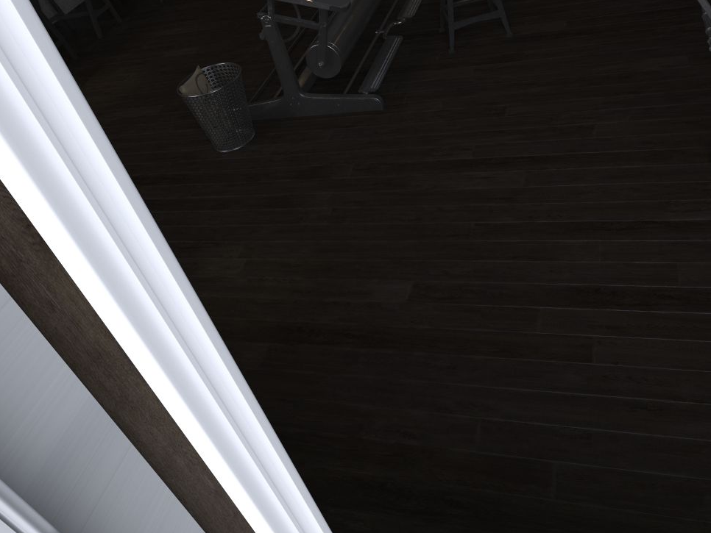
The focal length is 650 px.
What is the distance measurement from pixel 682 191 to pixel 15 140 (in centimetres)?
257

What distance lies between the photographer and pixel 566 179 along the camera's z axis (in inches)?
103

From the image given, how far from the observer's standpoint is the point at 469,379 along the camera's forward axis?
6.62 feet

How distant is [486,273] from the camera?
2330mm

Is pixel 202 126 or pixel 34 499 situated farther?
pixel 202 126

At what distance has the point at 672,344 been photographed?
193cm

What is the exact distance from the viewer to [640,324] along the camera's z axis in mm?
2005

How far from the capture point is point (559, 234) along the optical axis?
2379 millimetres

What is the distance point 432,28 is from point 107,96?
2303mm

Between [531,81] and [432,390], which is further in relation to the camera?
[531,81]

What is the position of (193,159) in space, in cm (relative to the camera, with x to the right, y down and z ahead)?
(-88, -58, 351)

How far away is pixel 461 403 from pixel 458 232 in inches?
30.9

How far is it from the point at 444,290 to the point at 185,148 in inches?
77.6

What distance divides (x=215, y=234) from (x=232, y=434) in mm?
2727

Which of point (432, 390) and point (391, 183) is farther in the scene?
point (391, 183)

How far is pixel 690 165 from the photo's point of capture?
2.48 metres

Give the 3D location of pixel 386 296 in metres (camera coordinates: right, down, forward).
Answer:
(0.11, 0.11, 2.37)

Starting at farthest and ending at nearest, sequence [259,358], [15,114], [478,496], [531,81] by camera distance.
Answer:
[531,81], [259,358], [478,496], [15,114]

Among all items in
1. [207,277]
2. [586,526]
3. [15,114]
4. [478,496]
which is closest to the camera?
[15,114]

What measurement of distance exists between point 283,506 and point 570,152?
8.68 feet

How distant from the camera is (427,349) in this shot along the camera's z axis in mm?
2142

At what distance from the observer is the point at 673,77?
9.65 feet

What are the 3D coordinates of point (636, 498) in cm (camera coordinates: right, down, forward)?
(69, 57, 164)
